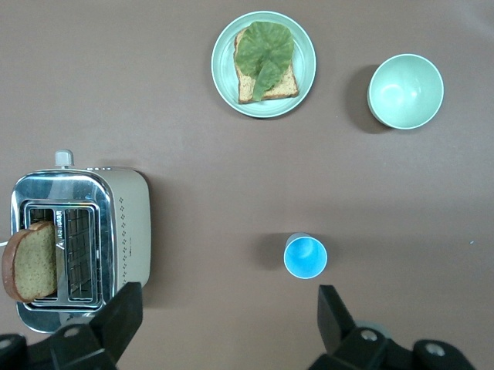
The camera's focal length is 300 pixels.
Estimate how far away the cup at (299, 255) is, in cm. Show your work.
True span ≈ 8.3 cm
Endpoints: (284, 255), (326, 255)
Apparent span = 326 - 284 = 42 px
Depth = focal length × true span / apparent span = 300 × 8.3 / 42 = 59.3 cm
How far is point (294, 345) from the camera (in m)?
0.635
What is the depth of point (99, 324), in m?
0.116
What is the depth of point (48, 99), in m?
0.599
